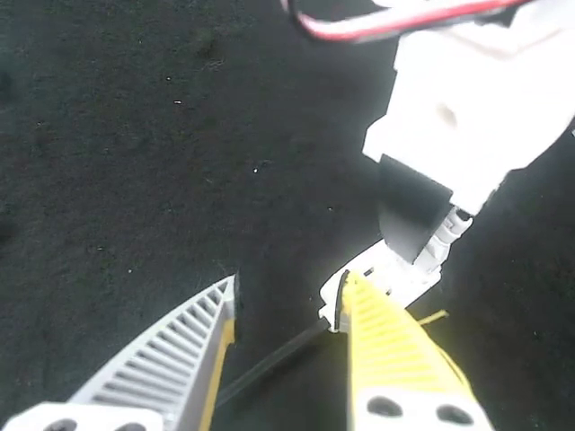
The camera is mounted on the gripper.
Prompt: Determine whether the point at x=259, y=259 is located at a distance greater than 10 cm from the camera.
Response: yes

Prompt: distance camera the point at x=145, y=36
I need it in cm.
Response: 26.9 cm.

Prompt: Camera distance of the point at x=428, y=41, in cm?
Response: Close to 10.1 cm.

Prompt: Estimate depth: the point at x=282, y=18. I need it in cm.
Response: 30.1 cm.

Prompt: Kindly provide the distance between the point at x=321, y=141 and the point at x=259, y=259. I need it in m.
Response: About 0.086 m, straight-line.

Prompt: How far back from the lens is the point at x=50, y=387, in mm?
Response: Somewhere near 157 mm.

